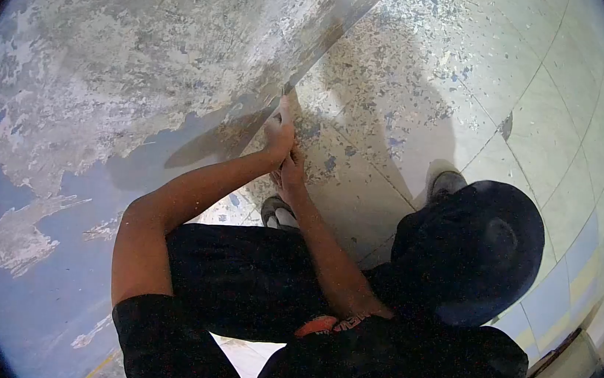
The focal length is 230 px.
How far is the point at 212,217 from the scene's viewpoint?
0.677m

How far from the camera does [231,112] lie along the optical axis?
0.391 meters

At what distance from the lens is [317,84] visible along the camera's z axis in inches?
19.33

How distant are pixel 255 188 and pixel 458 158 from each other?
1.721ft

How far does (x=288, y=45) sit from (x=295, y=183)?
0.261 metres

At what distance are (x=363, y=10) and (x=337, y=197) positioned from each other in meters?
0.460

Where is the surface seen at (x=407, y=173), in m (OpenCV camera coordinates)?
(0.241, -0.034, 0.480)

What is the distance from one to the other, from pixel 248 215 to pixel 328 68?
0.444 meters

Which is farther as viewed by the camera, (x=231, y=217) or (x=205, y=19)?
(x=231, y=217)

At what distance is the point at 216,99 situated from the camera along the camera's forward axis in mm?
322

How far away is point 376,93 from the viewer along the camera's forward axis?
45.7 cm

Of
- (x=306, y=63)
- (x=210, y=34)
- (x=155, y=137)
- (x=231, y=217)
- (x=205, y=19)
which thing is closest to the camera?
(x=205, y=19)

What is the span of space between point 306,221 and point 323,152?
0.177m

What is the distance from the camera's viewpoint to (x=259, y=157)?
35.0cm

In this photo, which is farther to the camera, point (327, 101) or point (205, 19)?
point (327, 101)

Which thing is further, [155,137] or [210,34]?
[155,137]

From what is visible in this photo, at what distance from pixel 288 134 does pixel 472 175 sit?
0.442 m

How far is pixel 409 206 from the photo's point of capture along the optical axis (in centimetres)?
49.8

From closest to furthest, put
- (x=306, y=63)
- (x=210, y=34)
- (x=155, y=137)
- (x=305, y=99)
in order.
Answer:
1. (x=210, y=34)
2. (x=155, y=137)
3. (x=306, y=63)
4. (x=305, y=99)

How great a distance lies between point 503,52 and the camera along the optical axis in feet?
1.053

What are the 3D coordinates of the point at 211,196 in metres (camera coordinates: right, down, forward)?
(-0.127, 0.011, 0.300)

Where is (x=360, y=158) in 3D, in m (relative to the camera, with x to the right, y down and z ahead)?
(0.133, -0.069, 0.506)

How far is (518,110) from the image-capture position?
0.349 m
